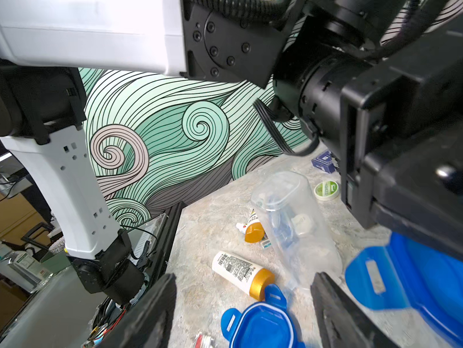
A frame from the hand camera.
How do I reposition the tool tip sideways and up or down so it's aimed at the blue lid @ 261,328?
(A) right by 2.5 centimetres; down by 18.7 centimetres (B) left by 2.5 centimetres; down by 18.7 centimetres (C) right by 2.5 centimetres; up by 18.7 centimetres (D) left by 2.5 centimetres; up by 18.7 centimetres
Answer:
(A)
With 20 centimetres more along my pointing direction, would I still be short of the gold cap @ 264,278?
(A) No (B) Yes
Answer:
(A)
How far does the gold cap @ 264,278 sit to either side of the jaws?
(A) left by 3.4 centimetres (B) right by 3.4 centimetres
Answer:
(B)
how far in front of the tool tip is the blue lid @ 261,328, along the approach
(A) 7.6 centimetres (B) 13.7 centimetres
Answer:
(A)
